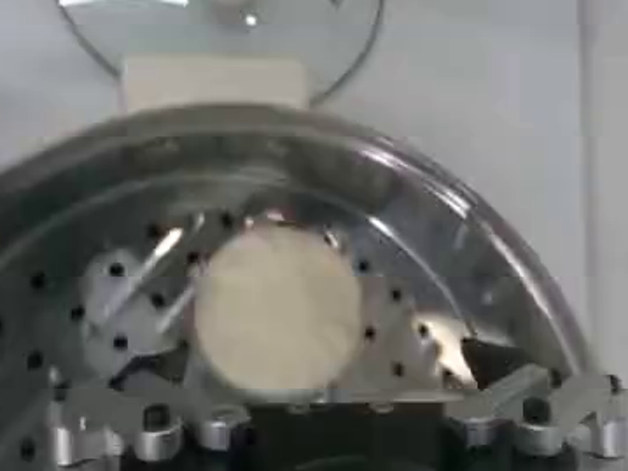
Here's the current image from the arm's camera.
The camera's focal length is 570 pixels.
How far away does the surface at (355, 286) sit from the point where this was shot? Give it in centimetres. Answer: 25.1 cm
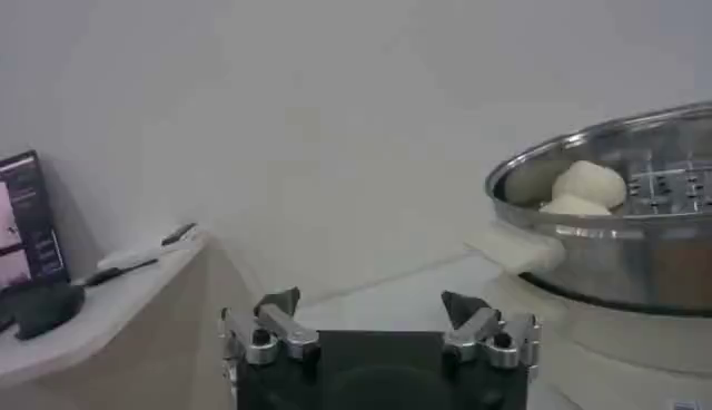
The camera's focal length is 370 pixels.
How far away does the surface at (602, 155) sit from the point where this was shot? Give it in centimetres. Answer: 44.8 cm
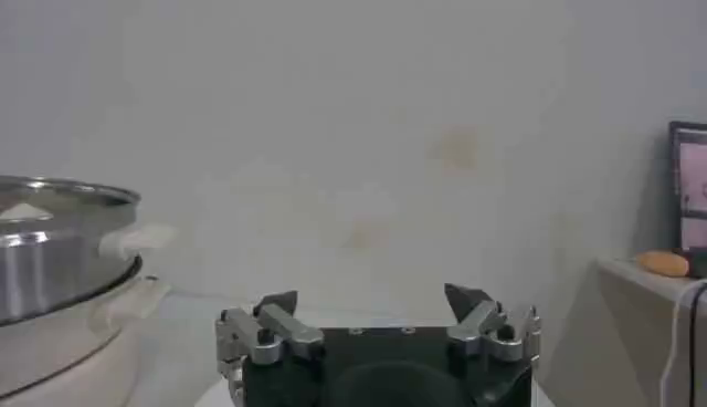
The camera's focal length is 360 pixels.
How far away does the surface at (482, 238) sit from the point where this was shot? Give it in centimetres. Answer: 64.8 cm
